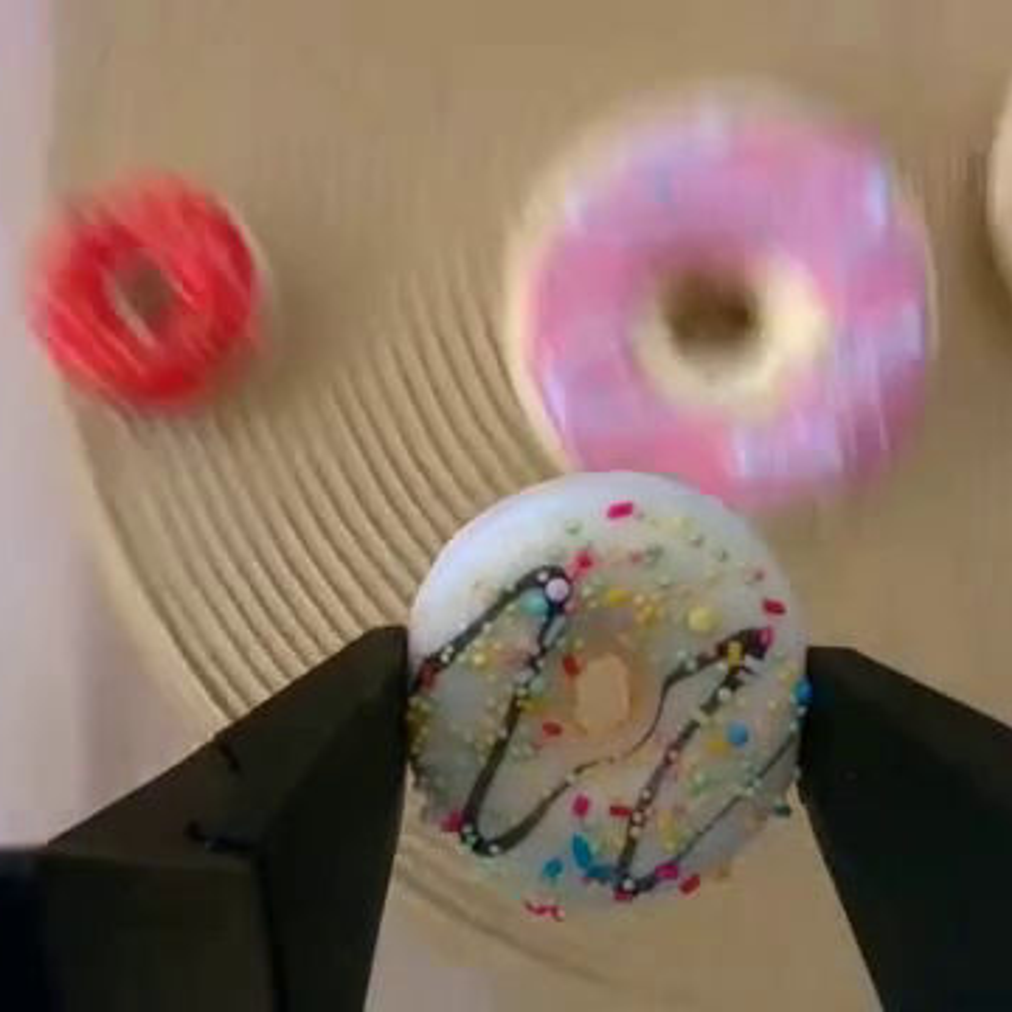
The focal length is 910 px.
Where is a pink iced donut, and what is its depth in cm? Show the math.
Position in the image: (718, 265)
Opposite edges: (510, 299), (929, 299)
Apparent span = 929 - 510 = 419 px
True span ≈ 7.5 cm
Depth = focal length * true span / apparent span = 910 * 7.5 / 419 = 16.3 cm
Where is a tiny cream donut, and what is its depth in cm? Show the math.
Position in the image: (605, 628)
Opposite edges: (610, 473), (610, 903)
Apparent span = 903 - 473 = 430 px
True span ≈ 4.6 cm
Depth = focal length * true span / apparent span = 910 * 4.6 / 430 = 9.7 cm
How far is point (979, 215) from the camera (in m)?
0.19
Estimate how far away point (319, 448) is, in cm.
19.9
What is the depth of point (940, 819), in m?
0.07
